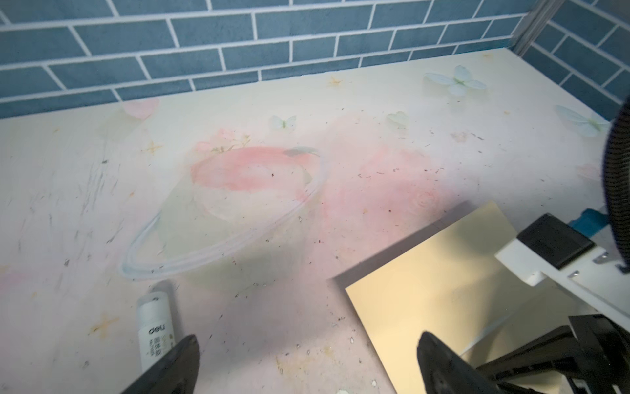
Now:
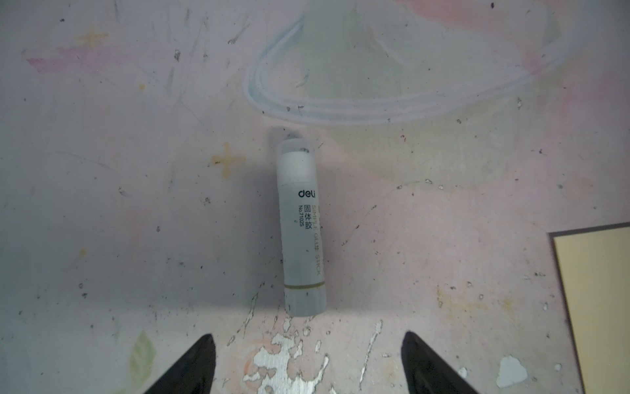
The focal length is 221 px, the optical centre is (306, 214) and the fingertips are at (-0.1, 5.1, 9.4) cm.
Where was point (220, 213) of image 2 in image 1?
[97, 369]
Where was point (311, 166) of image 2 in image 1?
[162, 307]
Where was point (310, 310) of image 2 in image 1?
out of view
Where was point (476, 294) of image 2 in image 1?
[305, 351]
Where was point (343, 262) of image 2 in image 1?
[203, 369]
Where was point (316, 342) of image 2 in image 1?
out of view
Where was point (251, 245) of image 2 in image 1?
[125, 387]
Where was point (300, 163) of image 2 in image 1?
[150, 310]
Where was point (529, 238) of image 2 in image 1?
[328, 297]
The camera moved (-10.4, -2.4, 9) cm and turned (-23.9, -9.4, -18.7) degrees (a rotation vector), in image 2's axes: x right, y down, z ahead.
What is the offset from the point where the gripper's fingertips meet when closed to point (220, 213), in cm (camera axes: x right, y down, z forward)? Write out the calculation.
Same point in image 1: (97, 369)
Lens distortion: small
With the camera's turn undone = (97, 369) rotated by (23.9, 9.4, 18.7) degrees = (159, 199)
Shift in x = 159 - 220 = -61 px
Pixels from centre = 159 - 306 = -147 px
Depth = (focal length * move right - pixels from centre * move ahead) / shift = (221 * (-10.4) - (-147) * 9) / (-61) = (-2298.4 - (-1323)) / (-61) = -975.4 / (-61) = 16.0 cm
Right of the camera = (x - centre x) * depth / focal length = (220 - 306) * 16.0 / 221 = -6.2 cm
Down from the camera = (y - centre y) * depth / focal length = (213 - 214) * 16.0 / 221 = -0.1 cm
Offset = (right, down, depth) - fingertips = (-6.2, -0.1, 16.0) - (-0.1, 5.1, 9.4) = (-6.1, -5.2, 6.6) cm
Between the fingers? no
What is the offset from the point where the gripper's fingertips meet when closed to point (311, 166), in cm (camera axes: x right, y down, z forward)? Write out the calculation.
Same point in image 1: (162, 307)
Lens distortion: small
With the camera's turn undone = (162, 307) rotated by (23.9, 9.4, 18.7) degrees = (208, 169)
Shift in x = 208 - 311 = -103 px
Pixels from centre = 208 - 306 = -98 px
Depth = (focal length * move right - pixels from centre * move ahead) / shift = (221 * (-10.4) - (-98) * 9) / (-103) = (-2298.4 - (-882)) / (-103) = -1416.4 / (-103) = 13.8 cm
Right of the camera: about 0.3 cm
Down from the camera: about -2.8 cm
Offset = (right, down, depth) - fingertips = (0.3, -2.8, 13.8) - (-0.1, 5.1, 9.4) = (0.4, -7.9, 4.4) cm
Between the fingers? no
